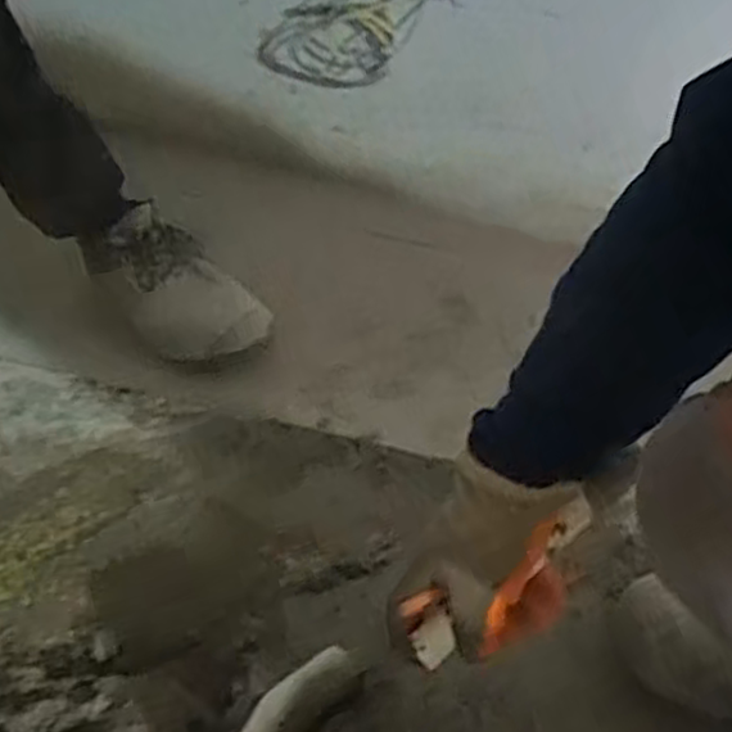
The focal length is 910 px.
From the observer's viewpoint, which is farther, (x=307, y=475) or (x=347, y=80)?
(x=347, y=80)

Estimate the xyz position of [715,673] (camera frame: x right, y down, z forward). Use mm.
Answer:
(246, 216, 640)

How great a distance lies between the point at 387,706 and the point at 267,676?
110mm

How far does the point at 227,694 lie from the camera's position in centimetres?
66.8

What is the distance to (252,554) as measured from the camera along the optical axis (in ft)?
2.572

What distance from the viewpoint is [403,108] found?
1.100 m

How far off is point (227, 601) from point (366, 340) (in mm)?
363

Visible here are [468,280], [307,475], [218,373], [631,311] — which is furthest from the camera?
[468,280]

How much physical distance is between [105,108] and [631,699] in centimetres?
94.1

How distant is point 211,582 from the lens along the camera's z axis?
761 mm

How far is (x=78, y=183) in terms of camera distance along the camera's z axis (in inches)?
41.17

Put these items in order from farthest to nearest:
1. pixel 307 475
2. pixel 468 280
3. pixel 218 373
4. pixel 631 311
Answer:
pixel 468 280, pixel 218 373, pixel 307 475, pixel 631 311

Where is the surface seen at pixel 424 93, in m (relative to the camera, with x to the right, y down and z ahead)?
(0.070, -0.328, 1.082)

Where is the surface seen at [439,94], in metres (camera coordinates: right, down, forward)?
(0.088, -0.323, 1.071)

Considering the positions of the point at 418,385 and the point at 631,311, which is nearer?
the point at 631,311

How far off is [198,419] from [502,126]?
19.51 inches

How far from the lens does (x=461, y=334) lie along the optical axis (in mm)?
1000

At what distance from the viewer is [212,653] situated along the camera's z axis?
68.7 centimetres

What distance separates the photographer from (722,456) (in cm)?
35.3

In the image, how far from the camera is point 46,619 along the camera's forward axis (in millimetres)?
768

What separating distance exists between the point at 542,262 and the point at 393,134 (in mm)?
259

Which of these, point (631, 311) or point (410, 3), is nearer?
point (631, 311)

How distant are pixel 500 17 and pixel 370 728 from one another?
2.401 feet
